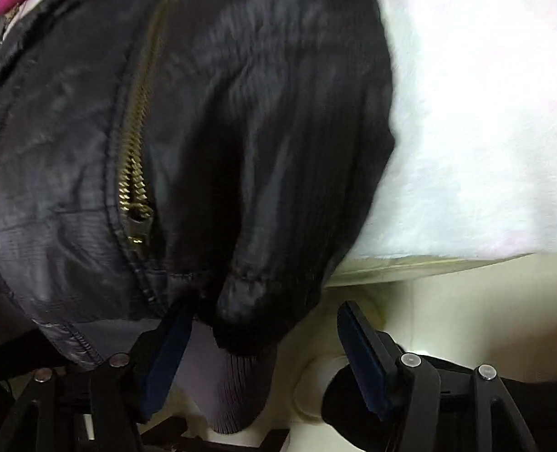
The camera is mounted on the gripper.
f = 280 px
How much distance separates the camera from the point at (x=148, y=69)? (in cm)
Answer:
Its depth is about 7.9 cm.
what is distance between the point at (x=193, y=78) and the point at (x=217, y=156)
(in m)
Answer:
approx 0.027 m
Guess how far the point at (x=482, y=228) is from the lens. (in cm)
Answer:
I'd say 11.4 cm.
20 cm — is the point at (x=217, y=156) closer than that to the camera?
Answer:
Yes
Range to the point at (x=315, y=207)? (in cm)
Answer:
Depth: 8.8 cm.
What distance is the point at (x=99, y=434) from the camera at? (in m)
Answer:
Depth: 0.039 m.
